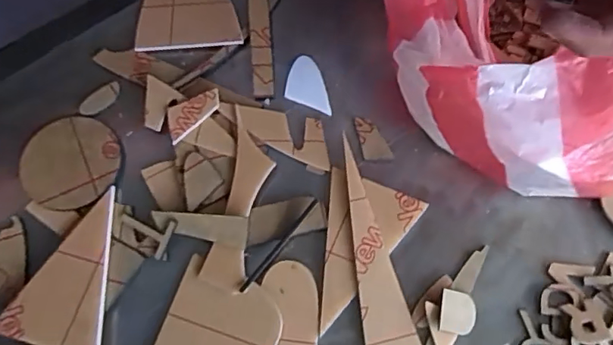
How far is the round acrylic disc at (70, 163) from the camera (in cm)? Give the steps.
Endpoints: (19, 163), (121, 163)
True span: about 7.6 cm
Span in the image = 121 - 19 = 102 px
Focal length: about 530 px
Distance from the camera = focal length * true span / span in the image = 530 * 7.6 / 102 = 39.5 cm
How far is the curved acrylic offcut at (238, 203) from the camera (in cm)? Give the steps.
Endpoints: (240, 109), (205, 281)
True span: about 12.6 cm
Span in the image = sqrt((240 - 205)^2 + (281 - 109)^2) = 176 px
Distance from the camera = focal length * true span / span in the image = 530 * 12.6 / 176 = 37.9 cm
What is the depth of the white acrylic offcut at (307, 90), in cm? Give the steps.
Endpoints: (307, 56), (307, 108)
True span: about 4.0 cm
Span in the image = 108 - 56 = 52 px
Distance from the camera = focal length * true span / span in the image = 530 * 4.0 / 52 = 40.8 cm
